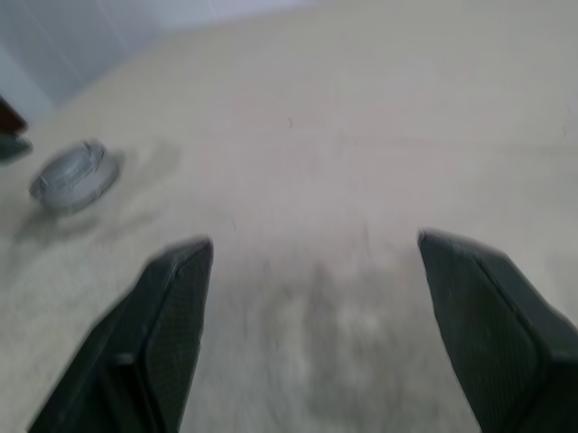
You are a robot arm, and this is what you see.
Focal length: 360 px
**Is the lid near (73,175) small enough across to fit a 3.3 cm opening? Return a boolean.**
False

